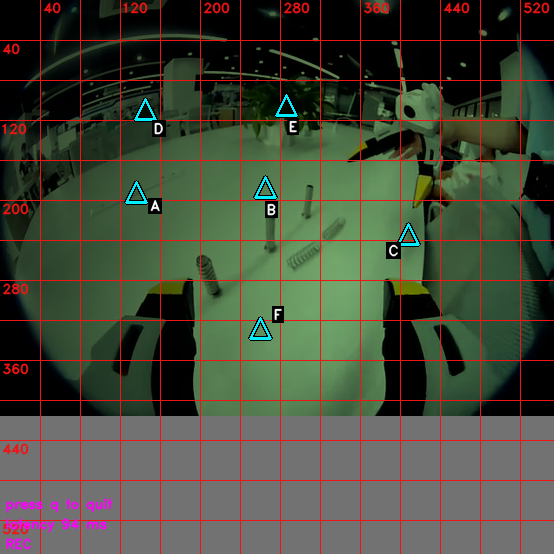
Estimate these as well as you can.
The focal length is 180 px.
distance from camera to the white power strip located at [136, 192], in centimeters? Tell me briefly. About 35.4 cm from the camera.
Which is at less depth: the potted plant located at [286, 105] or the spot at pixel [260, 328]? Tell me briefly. The spot at pixel [260, 328].
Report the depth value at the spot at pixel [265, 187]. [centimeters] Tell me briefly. 40.6 cm, roughly.
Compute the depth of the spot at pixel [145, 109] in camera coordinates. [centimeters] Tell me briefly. Roughly 209.6 cm.
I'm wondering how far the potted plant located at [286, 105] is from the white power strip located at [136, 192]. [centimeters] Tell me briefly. Roughly 54.9 cm.
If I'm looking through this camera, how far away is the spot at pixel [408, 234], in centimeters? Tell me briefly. The camera is 28.1 cm from the spot at pixel [408, 234].
